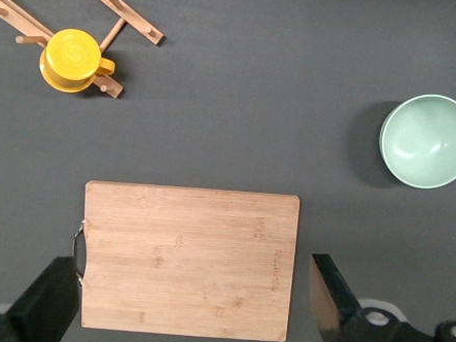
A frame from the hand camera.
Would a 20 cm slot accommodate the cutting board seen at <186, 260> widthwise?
Nope
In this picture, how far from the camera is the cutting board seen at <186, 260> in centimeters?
Around 62.4 cm
